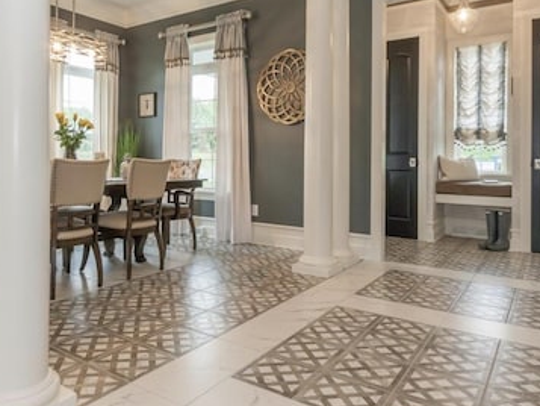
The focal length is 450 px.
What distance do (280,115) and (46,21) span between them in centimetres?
361

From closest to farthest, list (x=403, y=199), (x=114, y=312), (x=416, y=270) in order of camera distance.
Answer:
(x=114, y=312), (x=416, y=270), (x=403, y=199)

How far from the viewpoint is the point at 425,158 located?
5799mm

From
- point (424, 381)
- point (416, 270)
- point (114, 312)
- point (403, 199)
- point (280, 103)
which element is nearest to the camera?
point (424, 381)

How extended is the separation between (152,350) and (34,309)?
848 mm

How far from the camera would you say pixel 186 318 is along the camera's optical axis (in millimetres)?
2785

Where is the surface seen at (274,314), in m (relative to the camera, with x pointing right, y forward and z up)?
(0.01, 2.94, -0.70)

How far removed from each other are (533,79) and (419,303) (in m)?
3.21

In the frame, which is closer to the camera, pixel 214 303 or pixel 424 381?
pixel 424 381

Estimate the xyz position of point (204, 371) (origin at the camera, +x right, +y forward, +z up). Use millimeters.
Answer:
(-312, 2135, -776)

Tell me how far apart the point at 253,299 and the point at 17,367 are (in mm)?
1841

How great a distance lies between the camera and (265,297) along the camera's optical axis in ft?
10.8

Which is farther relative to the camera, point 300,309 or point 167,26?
point 167,26

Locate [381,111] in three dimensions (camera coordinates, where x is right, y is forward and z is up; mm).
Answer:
(1075, 4452, 906)

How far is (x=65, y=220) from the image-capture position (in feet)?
10.5

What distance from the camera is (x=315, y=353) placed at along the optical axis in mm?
2394

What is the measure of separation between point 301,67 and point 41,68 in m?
3.61

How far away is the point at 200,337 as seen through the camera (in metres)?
2.53

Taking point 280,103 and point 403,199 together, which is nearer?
point 280,103

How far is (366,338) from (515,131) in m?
3.85

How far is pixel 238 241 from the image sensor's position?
5.20 m

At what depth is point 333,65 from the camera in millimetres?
4034

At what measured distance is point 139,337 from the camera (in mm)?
2470
